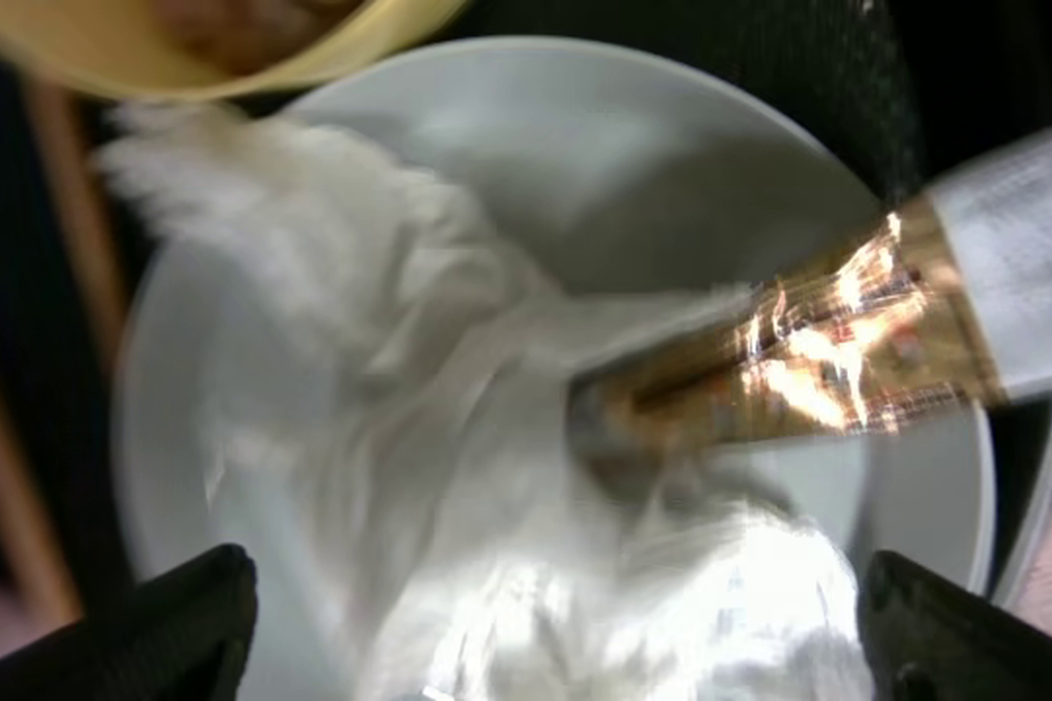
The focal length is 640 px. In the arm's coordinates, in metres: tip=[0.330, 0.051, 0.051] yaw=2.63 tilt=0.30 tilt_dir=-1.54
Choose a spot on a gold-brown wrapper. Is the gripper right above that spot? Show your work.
Gold-brown wrapper: at (852, 353)
Going straight down, the gripper lands at: (590, 462)
Gap right in the picture ≈ 0.043 m
Gap up in the picture ≈ 0.033 m
Picture right, in the arm's axes = (cos(yaw), sin(yaw)) = (cos(2.63), sin(2.63)) = (-0.872, 0.490)
Picture up, in the arm's axes = (-sin(yaw), cos(yaw)) = (-0.490, -0.872)
Move = gap right × picture right + gap up × picture up = 0.043 × (-0.872, 0.490) + 0.033 × (-0.490, -0.872) = (-0.054, -0.008) m
Goal = tip + move = (0.330, 0.051) + (-0.054, -0.008) = (0.276, 0.043) m
Length of the move = √((-0.054)² + (-0.008)²) = 0.055 m
Lined up (within 0.02 m)? 0.055 ≥ 0.02, so no
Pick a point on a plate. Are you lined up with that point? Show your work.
Plate: at (651, 182)
Going straight down, the gripper lands at: (590, 462)
Gap right in the picture ≈ 0.012 m
Gap up in the picture ≈ 0.063 m
Picture right, in the arm's axes = (cos(yaw), sin(yaw)) = (cos(2.63), sin(2.63)) = (-0.872, 0.490)
Picture up, in the arm's axes = (-sin(yaw), cos(yaw)) = (-0.490, -0.872)
Move = gap right × picture right + gap up × picture up = 0.012 × (-0.872, 0.490) + 0.063 × (-0.490, -0.872) = (-0.041, -0.049) m
Goal = tip + move = (0.330, 0.051) + (-0.041, -0.049) = (0.289, 0.002) m
Length of the move = √((-0.041)² + (-0.049)²) = 0.064 m
Lined up (within 0.02 m)? 0.064 ≥ 0.02, so no
